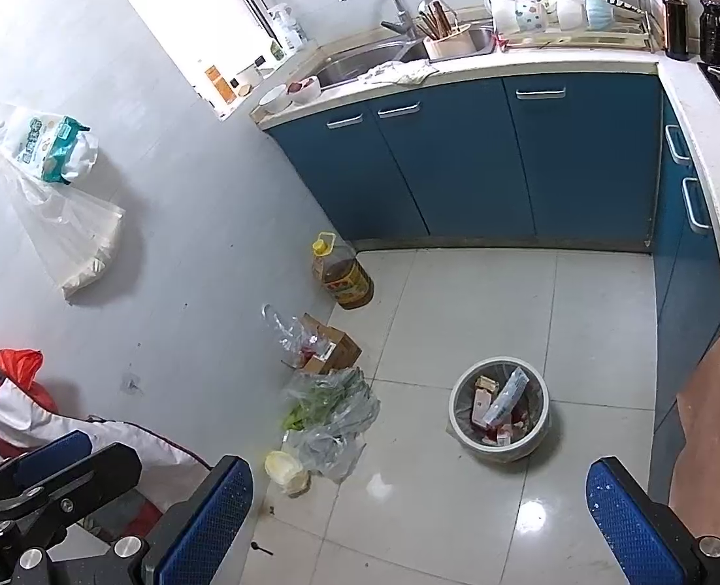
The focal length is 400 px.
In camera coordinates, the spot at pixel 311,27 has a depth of 1438 millimetres.
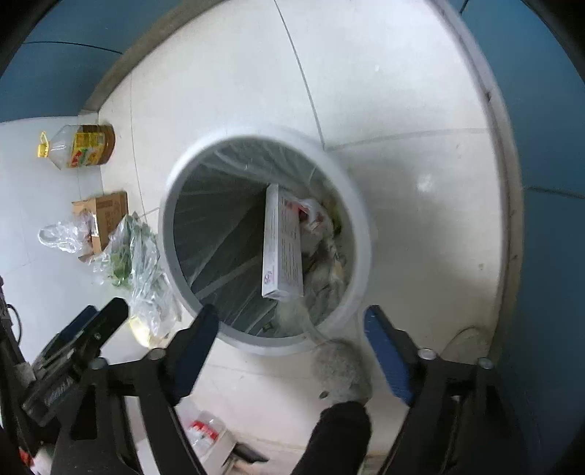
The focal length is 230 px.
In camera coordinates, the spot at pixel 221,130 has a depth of 179 millimetres.
